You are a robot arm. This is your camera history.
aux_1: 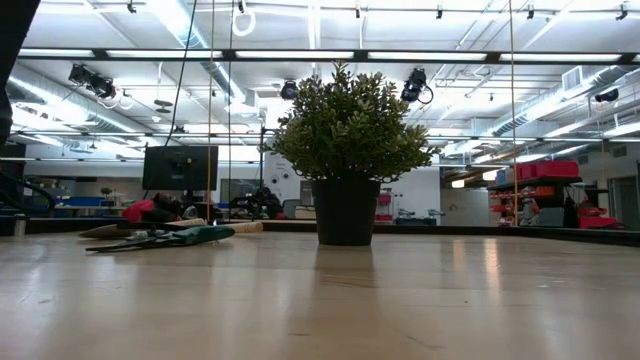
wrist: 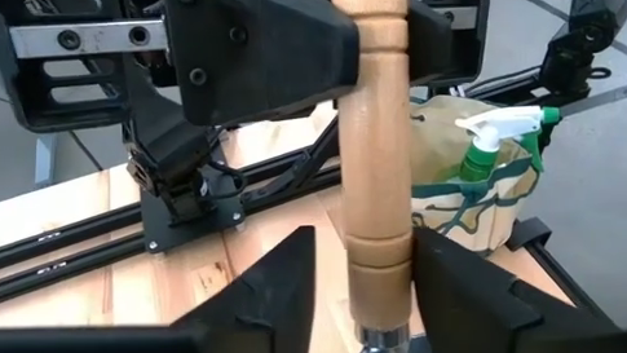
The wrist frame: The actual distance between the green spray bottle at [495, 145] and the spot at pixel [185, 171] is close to 33.6 centimeters.
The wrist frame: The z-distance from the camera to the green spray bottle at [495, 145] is 42.0 centimeters.
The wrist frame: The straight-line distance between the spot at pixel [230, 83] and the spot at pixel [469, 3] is 11.8 centimeters.
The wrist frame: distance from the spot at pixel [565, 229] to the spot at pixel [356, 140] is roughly 165.2 centimeters
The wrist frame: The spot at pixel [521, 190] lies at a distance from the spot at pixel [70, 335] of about 44.4 centimeters.
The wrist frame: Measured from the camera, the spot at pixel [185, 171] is 47.7 centimeters away.
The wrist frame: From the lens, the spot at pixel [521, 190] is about 41.5 centimeters away.
